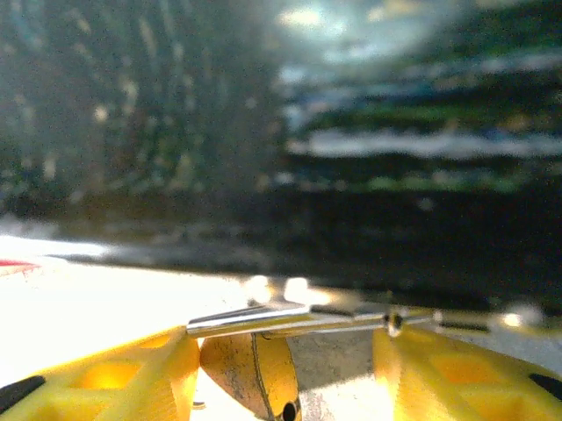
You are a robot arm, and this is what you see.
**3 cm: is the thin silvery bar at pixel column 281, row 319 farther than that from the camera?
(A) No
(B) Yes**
(B) Yes

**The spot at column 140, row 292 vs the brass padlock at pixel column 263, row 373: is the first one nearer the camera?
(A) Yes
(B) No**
(B) No

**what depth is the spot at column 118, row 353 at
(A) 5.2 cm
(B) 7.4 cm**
(B) 7.4 cm

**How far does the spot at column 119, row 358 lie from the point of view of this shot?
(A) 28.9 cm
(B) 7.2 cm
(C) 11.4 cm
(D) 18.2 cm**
(B) 7.2 cm

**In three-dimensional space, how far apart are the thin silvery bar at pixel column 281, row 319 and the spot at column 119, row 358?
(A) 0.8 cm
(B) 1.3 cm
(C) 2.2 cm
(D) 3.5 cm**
(D) 3.5 cm

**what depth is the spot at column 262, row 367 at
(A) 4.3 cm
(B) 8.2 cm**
(B) 8.2 cm

